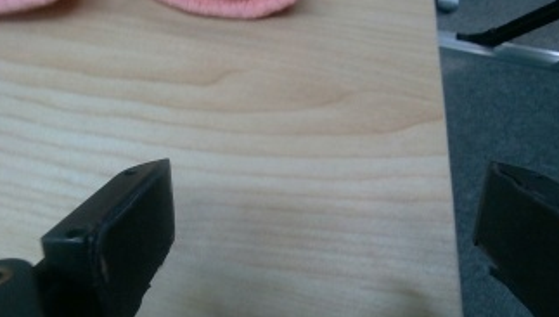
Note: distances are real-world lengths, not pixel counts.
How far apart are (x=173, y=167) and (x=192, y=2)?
9.7 cm

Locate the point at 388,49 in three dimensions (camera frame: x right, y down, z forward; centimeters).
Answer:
(5.3, -5.3, 18.2)

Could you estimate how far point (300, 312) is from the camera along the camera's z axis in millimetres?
107

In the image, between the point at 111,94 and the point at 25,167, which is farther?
the point at 111,94

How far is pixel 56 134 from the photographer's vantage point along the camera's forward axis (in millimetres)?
142

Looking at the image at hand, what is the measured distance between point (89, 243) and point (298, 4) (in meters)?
0.17

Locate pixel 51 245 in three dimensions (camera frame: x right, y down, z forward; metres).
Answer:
(-0.037, 0.014, 0.061)

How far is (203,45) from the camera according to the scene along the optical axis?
177 mm

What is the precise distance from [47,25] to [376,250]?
180 mm

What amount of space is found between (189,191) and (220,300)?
0.04 meters

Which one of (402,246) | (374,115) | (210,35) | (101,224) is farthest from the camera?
(210,35)

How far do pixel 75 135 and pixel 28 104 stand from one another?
2.8 cm

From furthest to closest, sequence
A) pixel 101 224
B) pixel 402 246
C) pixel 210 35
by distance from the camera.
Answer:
pixel 210 35 > pixel 402 246 > pixel 101 224

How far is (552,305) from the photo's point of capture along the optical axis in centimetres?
6.7

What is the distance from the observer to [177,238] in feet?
0.39

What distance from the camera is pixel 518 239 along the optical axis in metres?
0.08

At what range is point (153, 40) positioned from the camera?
178mm

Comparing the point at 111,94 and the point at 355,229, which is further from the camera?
the point at 111,94

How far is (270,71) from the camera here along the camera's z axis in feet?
0.55

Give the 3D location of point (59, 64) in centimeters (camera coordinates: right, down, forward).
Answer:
(-9.5, -4.1, 16.5)

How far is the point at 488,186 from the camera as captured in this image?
0.09 metres

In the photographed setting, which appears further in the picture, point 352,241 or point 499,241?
point 352,241
